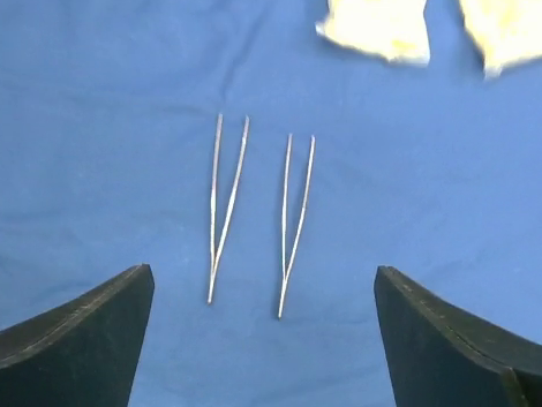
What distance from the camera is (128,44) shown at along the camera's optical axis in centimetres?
33.8

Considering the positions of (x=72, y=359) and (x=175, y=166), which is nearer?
(x=72, y=359)

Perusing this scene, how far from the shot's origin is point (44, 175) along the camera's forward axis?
325 mm

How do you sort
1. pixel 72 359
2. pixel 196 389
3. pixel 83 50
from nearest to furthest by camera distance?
pixel 72 359, pixel 196 389, pixel 83 50

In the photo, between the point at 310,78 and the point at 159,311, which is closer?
the point at 159,311

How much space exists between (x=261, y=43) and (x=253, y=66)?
19mm

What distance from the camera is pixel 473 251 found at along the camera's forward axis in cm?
33.5

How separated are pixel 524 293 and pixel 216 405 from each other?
24.4 centimetres

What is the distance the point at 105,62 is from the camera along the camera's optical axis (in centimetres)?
33.6

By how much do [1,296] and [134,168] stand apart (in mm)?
128

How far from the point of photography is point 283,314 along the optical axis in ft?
1.060

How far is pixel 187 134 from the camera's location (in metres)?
0.333

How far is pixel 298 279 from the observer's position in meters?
0.326

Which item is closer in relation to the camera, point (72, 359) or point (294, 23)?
point (72, 359)

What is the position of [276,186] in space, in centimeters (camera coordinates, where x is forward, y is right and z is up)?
(33.3, 0.4, 1.2)

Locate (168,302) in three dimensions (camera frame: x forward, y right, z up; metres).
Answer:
(0.320, -0.072, -0.071)

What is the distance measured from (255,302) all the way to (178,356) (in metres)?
0.066

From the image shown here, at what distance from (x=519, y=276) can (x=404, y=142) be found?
13.5cm

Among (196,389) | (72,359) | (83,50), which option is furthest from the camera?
(83,50)

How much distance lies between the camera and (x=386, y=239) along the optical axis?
0.333m

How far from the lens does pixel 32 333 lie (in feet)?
0.294

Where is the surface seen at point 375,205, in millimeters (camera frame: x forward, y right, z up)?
(335, 78, -2)

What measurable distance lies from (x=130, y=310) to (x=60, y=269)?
0.216 meters
